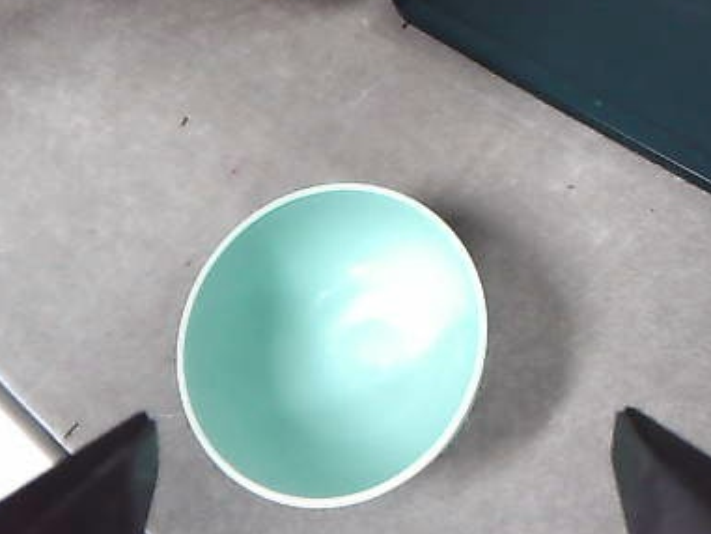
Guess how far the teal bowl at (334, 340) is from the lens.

36.4 cm

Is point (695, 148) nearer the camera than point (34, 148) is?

yes

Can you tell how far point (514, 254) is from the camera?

35.5 cm

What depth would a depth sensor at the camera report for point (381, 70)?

40.4 cm

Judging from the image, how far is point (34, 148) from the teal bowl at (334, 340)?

21.0 cm

